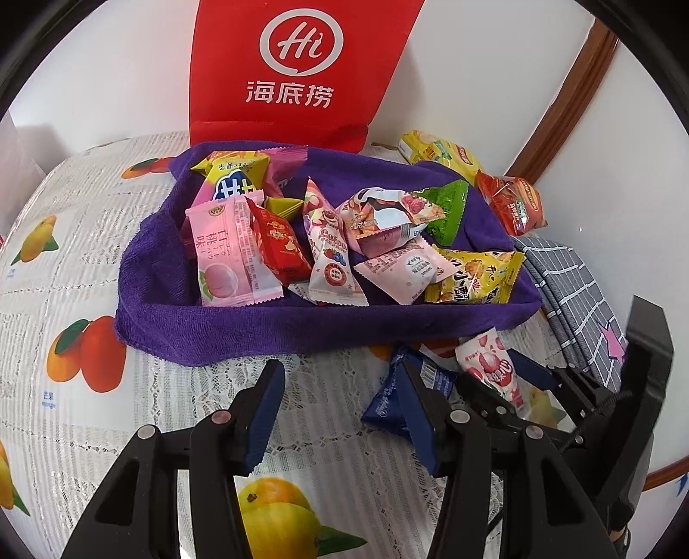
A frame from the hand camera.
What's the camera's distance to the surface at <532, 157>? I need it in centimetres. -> 45.5 cm
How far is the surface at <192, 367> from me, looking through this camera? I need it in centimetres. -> 13.5 cm
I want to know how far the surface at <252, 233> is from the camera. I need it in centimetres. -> 14.9 cm
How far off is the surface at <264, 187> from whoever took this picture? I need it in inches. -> 7.2 in
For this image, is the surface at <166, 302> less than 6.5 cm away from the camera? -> No
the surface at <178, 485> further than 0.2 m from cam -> No
